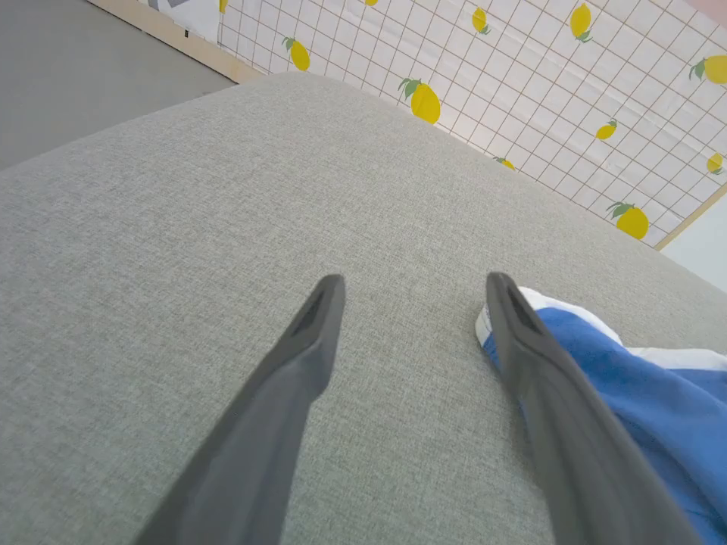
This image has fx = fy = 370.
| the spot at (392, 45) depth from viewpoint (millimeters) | 818 |
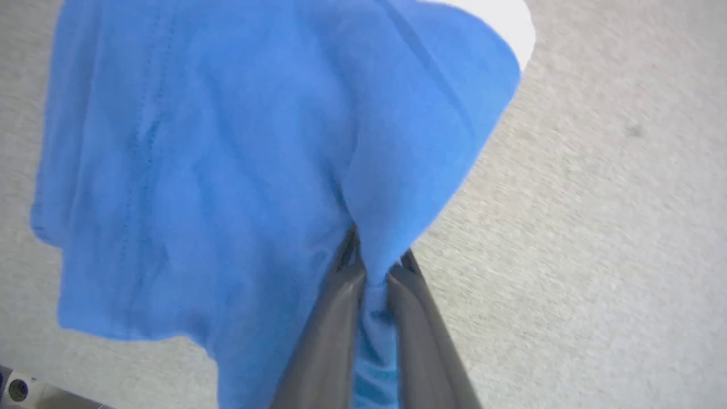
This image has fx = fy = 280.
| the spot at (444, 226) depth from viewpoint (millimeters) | 133 |
